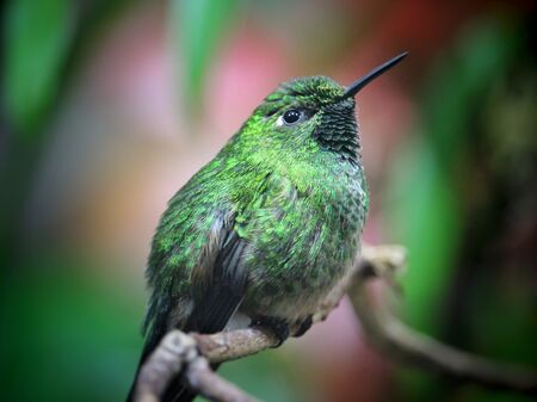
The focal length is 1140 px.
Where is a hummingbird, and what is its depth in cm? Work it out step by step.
Position in the image: (264, 222)
Endpoints: (133, 399), (405, 53)
Span in the image = sqrt((405 - 133)^2 + (399 - 53)^2) = 440 px
Physical span: about 8.6 cm
Depth = focal length * physical span / span in the image = 1140 * 8.6 / 440 = 22.3 cm
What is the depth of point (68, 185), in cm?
25.5
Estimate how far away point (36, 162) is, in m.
0.265
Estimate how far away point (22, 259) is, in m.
0.254
